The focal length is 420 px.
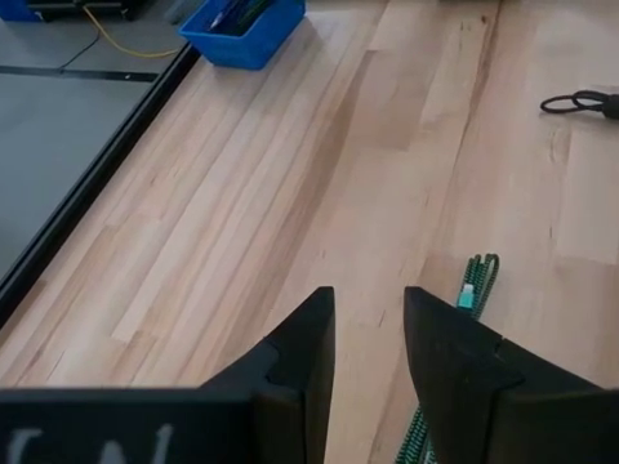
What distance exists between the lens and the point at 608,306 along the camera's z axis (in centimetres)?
27.5

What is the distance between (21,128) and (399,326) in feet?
8.993

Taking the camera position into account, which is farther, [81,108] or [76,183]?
[81,108]

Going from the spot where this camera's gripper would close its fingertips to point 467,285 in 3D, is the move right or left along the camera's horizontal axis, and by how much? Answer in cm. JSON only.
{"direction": "right", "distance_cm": 9.6}

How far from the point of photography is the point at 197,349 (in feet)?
1.158

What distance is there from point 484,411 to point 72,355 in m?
0.416

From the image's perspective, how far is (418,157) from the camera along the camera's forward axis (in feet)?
1.285

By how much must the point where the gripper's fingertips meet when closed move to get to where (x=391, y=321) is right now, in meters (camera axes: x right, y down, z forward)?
(0.046, 0.048, 0.207)

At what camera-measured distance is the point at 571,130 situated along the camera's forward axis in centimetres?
35.8

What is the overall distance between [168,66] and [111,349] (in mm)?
392

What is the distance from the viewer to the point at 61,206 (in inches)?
19.23

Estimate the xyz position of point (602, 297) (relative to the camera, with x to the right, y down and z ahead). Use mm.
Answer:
(206, 46, 279)

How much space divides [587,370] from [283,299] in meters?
0.227

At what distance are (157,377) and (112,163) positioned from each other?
0.939 ft

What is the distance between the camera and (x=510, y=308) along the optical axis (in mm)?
294

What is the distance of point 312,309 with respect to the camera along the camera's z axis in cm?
9.0

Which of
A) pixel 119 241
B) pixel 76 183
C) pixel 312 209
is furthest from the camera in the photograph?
pixel 76 183

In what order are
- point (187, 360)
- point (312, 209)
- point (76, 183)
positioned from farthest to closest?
point (76, 183)
point (312, 209)
point (187, 360)

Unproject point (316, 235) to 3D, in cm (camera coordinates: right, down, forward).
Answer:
(0.7, 0.3, 37.9)

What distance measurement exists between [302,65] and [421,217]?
0.909ft

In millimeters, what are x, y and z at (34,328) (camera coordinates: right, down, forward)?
(-269, 94, 421)

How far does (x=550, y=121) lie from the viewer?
1.214 ft

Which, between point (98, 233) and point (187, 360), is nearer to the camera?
point (187, 360)

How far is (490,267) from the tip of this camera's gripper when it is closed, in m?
0.232

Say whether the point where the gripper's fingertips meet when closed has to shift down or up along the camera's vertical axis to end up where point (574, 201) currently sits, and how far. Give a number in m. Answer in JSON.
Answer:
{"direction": "up", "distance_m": 0.044}

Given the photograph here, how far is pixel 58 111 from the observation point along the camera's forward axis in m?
2.377

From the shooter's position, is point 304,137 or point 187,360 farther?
point 304,137
